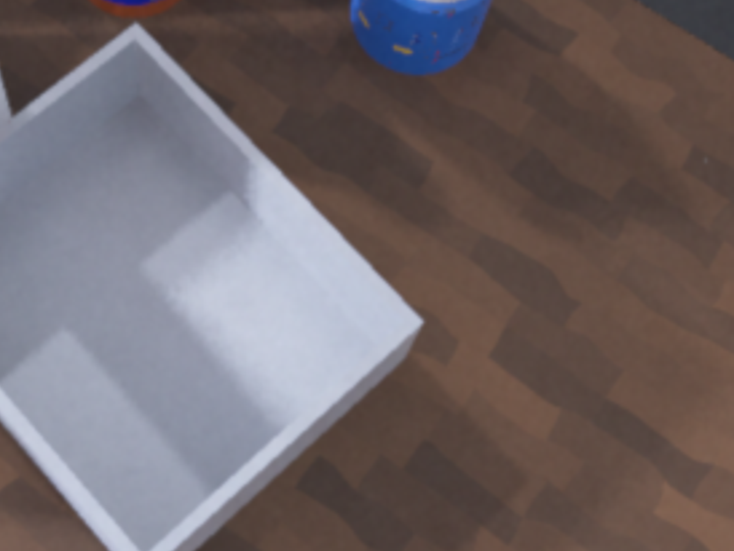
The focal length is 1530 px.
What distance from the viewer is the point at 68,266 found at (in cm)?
74.9

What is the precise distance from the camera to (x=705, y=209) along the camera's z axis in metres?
0.796

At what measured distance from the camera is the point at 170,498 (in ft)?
2.370

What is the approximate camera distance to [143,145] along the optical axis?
771 mm

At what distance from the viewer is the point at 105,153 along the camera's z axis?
768 millimetres

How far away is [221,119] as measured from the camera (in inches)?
27.89

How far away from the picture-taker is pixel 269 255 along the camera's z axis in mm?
761
